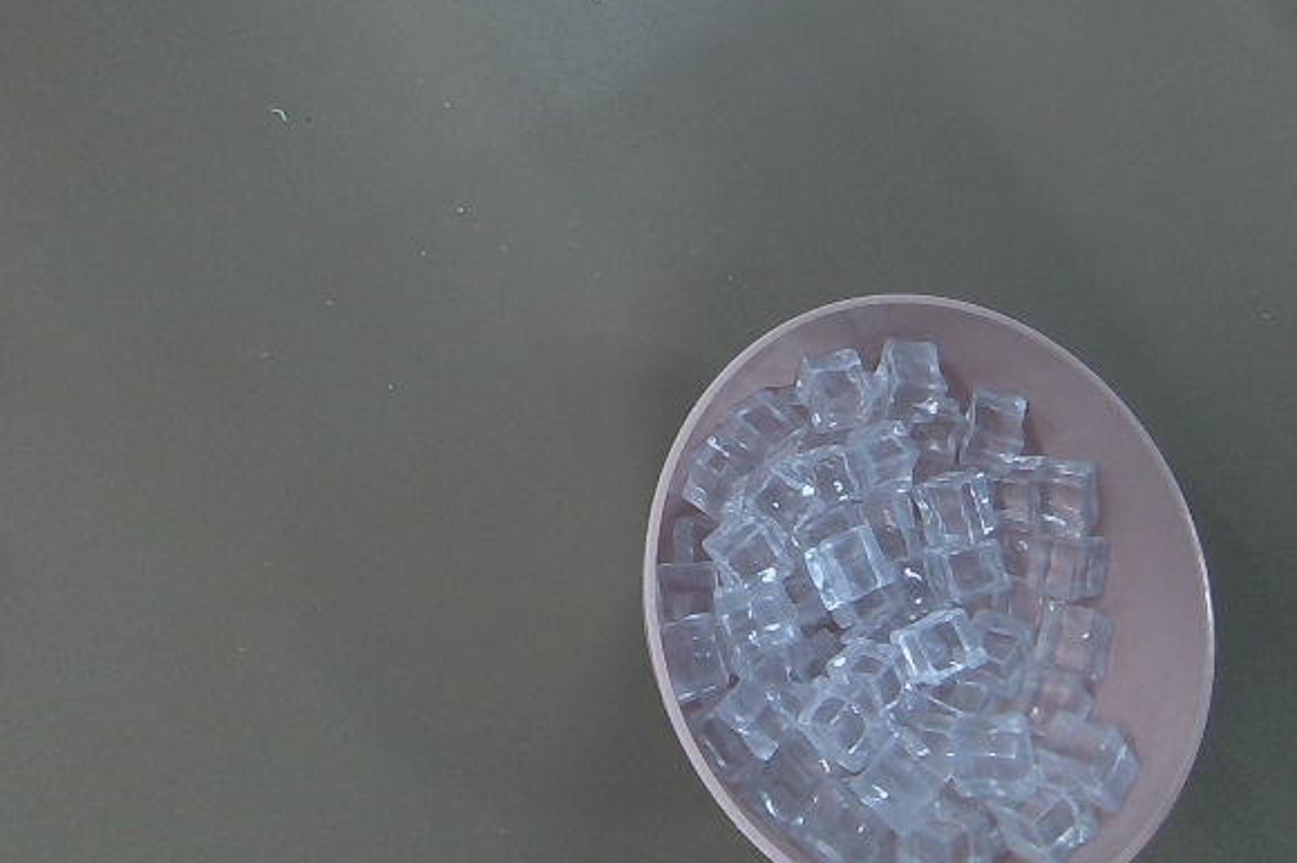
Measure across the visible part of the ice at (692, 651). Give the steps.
Physical size ≈ 2.4 cm
Edges: (685, 621), (703, 694)
Apparent size = √((703 - 685)² + (694 - 621)²) = 75 px
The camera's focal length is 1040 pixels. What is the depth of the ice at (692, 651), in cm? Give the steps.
Distance from the camera = focal length · physical size / apparent size = 1040 · 2.4 / 75 = 33.3 cm
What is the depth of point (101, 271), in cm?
40.2
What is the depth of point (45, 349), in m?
0.389
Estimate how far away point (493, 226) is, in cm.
44.3
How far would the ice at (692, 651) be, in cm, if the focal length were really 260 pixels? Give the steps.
Distance from the camera = focal length · physical size / apparent size = 260 · 2.4 / 75 = 8.3 cm
